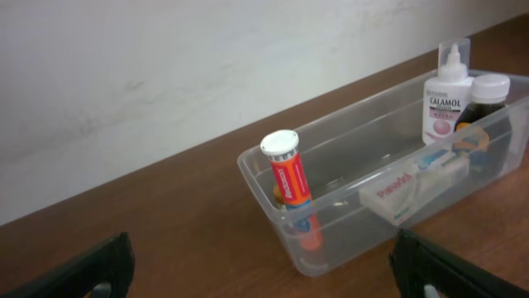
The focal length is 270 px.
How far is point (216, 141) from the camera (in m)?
0.614
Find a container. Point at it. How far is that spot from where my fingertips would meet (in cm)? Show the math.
Where the fingertips would meet: at (262, 244), depth ≈ 9.5 cm
Container: at (362, 141), depth ≈ 36.3 cm
Ahead = object depth - fingertip depth = 36.3 - 9.5 = 26.8 cm
Right of the fingertips ≈ 13.2 cm
Down from the fingertips ≈ -4.4 cm
Straight-line distance = sqrt(ahead^2 + right^2 + down^2) = sqrt(26.8^2 + 13.2^2 + (-4.4)^2) = 30.2 cm
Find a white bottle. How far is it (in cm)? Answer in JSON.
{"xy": [447, 88], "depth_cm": 32.5}
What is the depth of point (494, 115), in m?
0.251
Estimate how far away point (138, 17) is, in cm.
49.7
